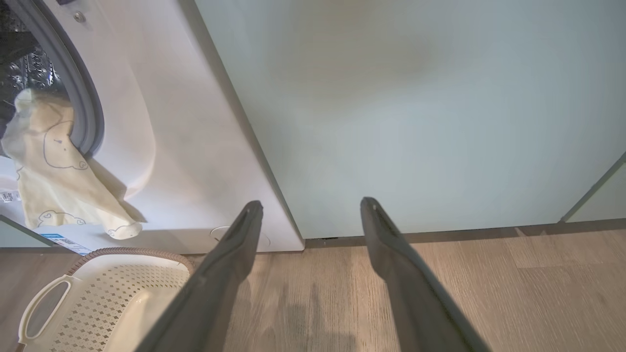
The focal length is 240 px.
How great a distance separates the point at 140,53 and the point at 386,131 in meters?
0.233

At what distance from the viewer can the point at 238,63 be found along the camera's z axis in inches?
7.80

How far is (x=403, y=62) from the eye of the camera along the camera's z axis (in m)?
0.193

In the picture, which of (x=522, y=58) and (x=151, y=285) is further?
(x=151, y=285)

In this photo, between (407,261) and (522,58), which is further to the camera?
(522,58)

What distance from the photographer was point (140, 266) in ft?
1.452

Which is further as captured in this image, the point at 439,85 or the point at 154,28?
the point at 439,85

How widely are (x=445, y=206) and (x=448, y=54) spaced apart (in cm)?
22.7

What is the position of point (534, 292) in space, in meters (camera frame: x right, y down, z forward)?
(0.374, 0.196, 0.385)

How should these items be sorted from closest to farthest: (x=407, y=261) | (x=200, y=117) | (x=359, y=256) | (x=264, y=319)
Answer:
(x=407, y=261)
(x=200, y=117)
(x=264, y=319)
(x=359, y=256)

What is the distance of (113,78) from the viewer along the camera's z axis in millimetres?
231

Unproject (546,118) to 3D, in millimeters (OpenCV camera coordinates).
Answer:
(231, -57, 226)

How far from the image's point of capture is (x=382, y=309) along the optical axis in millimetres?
410

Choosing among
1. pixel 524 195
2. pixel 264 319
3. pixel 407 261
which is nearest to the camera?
pixel 407 261

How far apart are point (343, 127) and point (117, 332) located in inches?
23.41

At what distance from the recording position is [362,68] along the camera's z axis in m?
0.197

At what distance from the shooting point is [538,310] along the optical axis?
36.8 centimetres

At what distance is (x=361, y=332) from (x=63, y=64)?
0.521 metres

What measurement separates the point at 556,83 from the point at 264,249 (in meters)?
0.477

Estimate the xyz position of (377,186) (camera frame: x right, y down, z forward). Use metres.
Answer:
(0.085, 0.013, 0.313)

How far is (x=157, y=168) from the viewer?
303mm

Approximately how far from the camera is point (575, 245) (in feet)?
1.372

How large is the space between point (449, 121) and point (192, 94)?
24.8 cm
